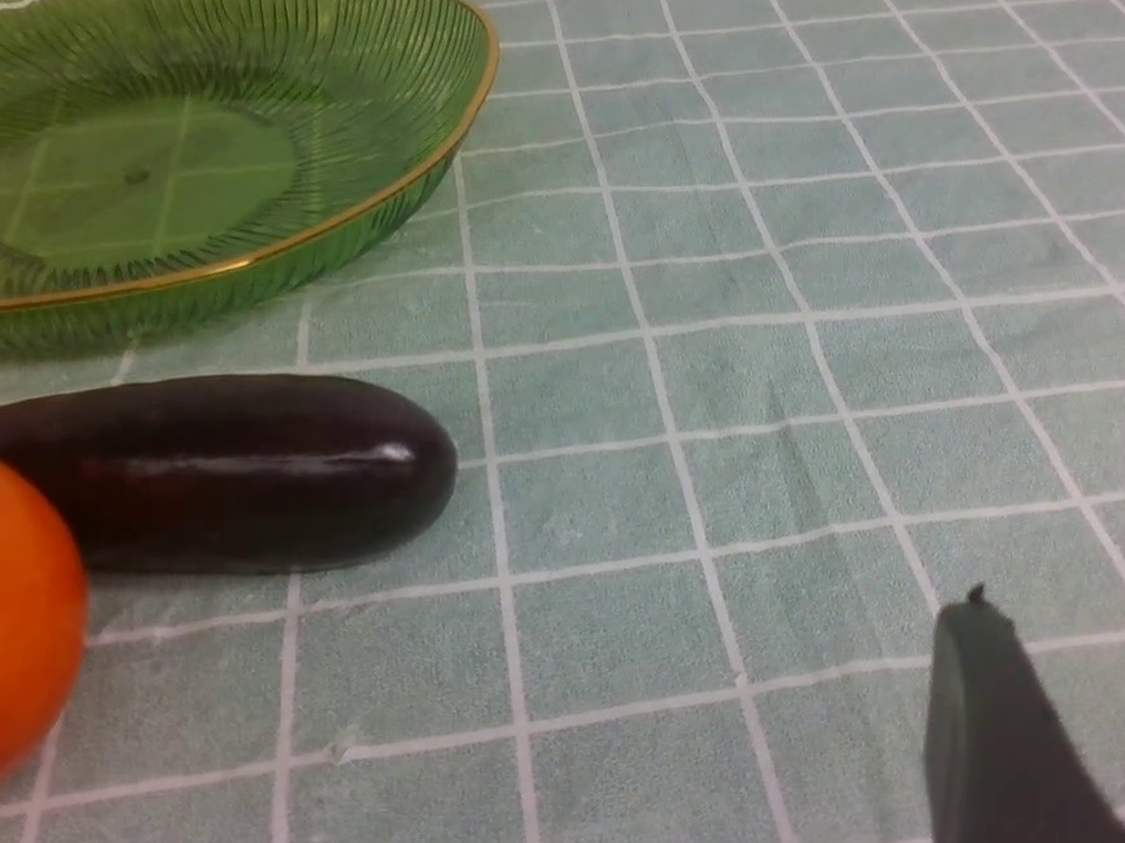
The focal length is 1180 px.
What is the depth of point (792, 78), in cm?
46.6
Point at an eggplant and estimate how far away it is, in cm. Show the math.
Position in the image: (206, 470)
Edge pixels: (154, 381), (154, 573)
Span in the image = 573 - 381 = 192 px
Actual span ≈ 4.4 cm
Distance from the camera = focal length × actual span / span in the image = 1180 × 4.4 / 192 = 27.0 cm
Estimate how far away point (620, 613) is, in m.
0.271
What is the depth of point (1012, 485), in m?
0.302
